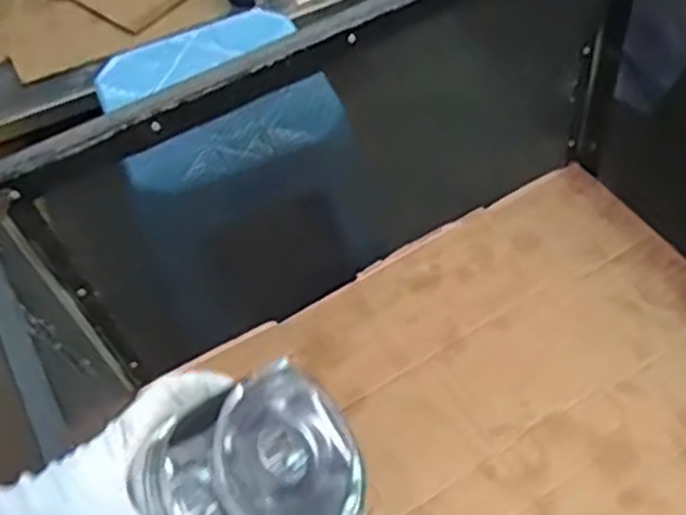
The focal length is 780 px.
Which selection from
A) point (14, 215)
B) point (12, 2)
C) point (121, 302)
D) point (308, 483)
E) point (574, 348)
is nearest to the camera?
point (308, 483)

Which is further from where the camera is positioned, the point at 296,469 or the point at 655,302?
the point at 655,302

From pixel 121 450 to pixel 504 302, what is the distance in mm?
685

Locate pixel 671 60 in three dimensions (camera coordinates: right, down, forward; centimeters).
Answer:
(53.3, -31.4, 127.3)

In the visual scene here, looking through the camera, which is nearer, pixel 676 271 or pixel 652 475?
pixel 652 475

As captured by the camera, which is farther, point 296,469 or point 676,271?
point 676,271

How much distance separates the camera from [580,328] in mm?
934

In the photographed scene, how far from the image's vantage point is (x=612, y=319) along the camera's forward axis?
3.073 feet

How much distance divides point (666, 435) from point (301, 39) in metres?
0.57

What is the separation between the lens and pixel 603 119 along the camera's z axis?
41.29 inches

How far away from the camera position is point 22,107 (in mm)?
1517

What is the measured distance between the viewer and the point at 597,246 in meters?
1.01

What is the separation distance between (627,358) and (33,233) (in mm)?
658

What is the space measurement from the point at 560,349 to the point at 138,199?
1.768ft

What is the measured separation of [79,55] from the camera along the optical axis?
1542 mm

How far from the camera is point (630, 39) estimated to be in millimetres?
1271

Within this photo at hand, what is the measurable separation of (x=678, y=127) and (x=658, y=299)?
1.577ft

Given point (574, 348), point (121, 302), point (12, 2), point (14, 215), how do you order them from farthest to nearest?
1. point (12, 2)
2. point (121, 302)
3. point (574, 348)
4. point (14, 215)

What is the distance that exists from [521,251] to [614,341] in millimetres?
175

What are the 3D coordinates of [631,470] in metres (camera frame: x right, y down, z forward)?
(0.319, 0.235, 0.824)

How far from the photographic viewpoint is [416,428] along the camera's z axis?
0.88 m

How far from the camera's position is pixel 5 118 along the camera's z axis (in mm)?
1470

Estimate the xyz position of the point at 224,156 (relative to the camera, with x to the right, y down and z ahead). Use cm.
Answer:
(-14.5, -12.2, 99.1)
